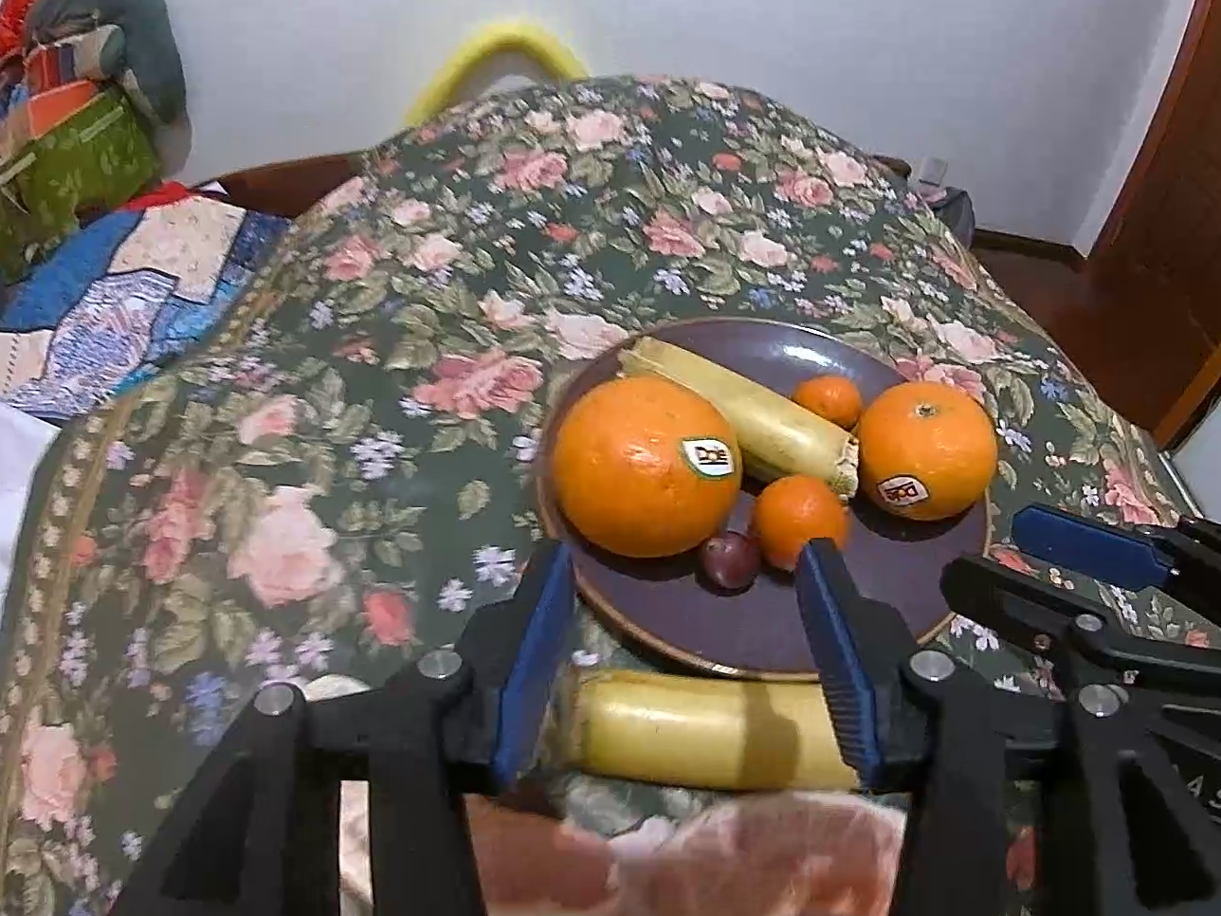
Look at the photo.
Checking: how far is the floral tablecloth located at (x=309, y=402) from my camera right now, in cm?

about 22.0 centimeters

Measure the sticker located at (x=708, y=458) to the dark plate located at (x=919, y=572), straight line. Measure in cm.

about 10.4 centimeters

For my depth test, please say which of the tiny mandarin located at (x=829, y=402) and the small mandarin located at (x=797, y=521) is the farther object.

the tiny mandarin

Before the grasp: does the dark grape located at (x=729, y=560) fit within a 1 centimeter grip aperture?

no

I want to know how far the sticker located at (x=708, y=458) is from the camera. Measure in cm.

about 19.1 centimeters

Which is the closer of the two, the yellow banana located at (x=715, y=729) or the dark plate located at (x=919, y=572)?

the yellow banana

